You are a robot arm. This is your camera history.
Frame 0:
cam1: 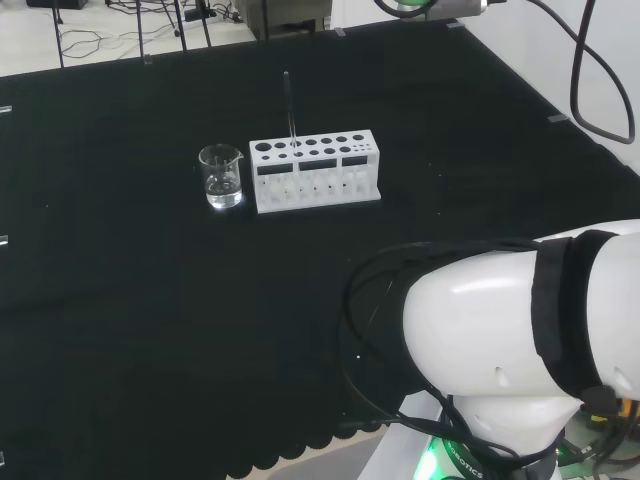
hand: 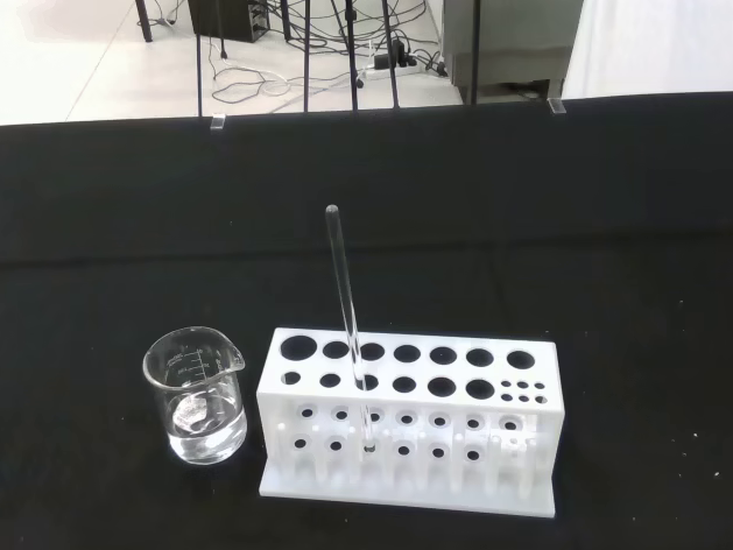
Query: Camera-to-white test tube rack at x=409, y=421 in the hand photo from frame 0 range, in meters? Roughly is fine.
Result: Roughly 0.53 m.
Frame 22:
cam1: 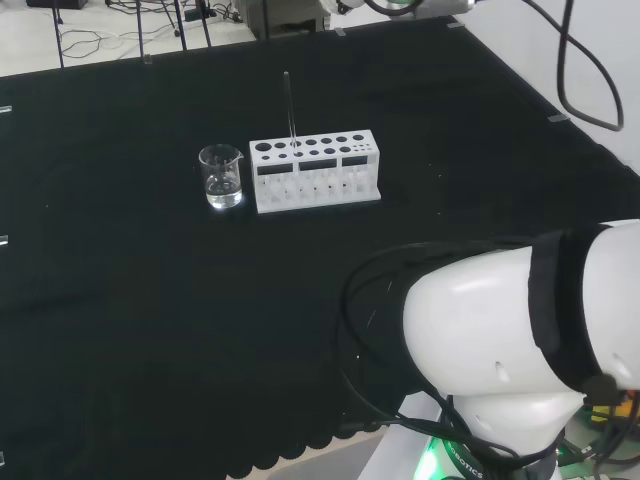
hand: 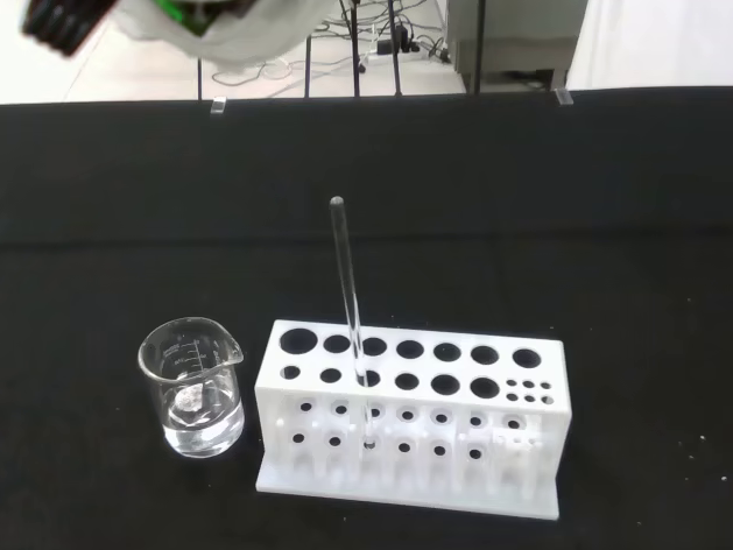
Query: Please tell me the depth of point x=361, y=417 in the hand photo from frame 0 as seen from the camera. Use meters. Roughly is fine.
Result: Roughly 0.53 m.
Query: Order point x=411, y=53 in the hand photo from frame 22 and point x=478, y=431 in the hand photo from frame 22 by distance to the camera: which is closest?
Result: Point x=478, y=431 in the hand photo from frame 22.
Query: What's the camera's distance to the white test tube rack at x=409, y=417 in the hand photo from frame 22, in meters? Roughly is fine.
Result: Roughly 0.51 m.
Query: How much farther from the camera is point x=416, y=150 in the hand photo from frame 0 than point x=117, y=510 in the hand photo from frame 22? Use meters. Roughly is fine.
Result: 0.42 m.
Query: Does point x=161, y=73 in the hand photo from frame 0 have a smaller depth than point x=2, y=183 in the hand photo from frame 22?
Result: No.
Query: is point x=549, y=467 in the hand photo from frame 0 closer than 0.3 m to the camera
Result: No.
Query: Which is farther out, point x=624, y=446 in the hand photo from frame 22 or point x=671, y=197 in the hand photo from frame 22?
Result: Point x=671, y=197 in the hand photo from frame 22.
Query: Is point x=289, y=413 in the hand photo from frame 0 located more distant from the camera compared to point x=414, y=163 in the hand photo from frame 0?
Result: No.
